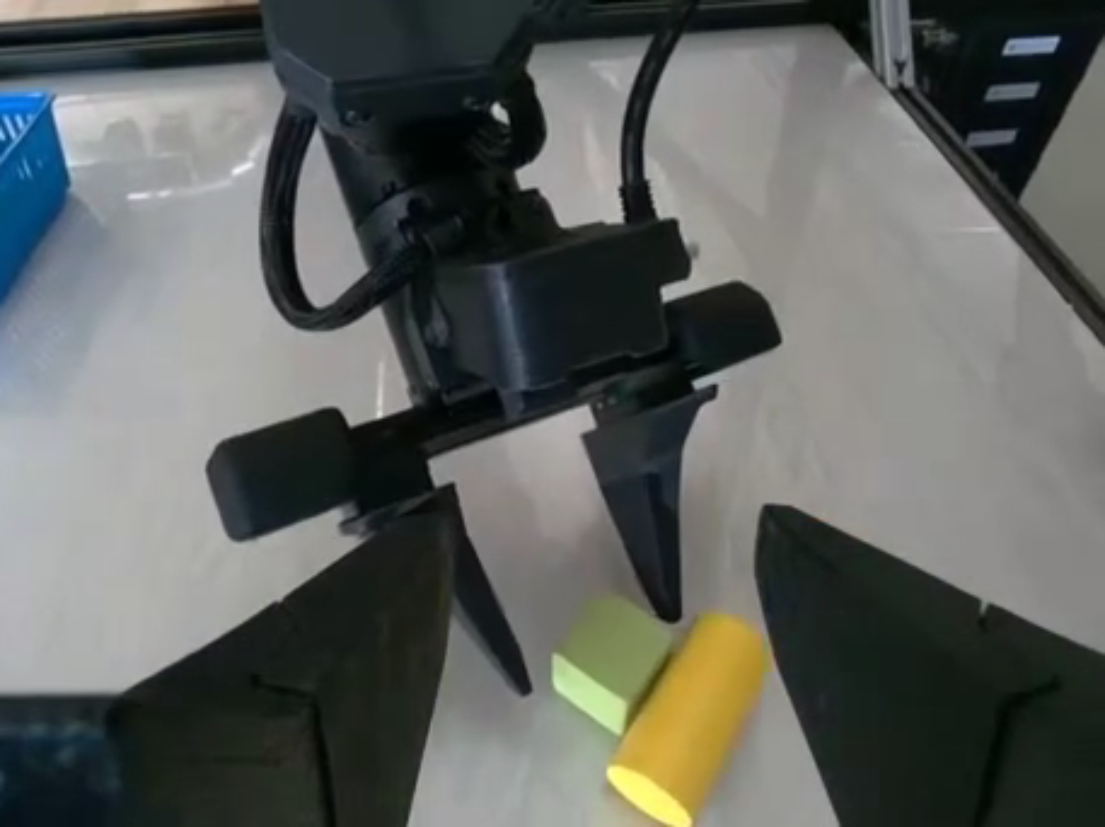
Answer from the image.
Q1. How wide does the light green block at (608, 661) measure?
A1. 3.0 centimeters

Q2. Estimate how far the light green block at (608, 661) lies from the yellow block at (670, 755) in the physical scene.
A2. 3.3 centimeters

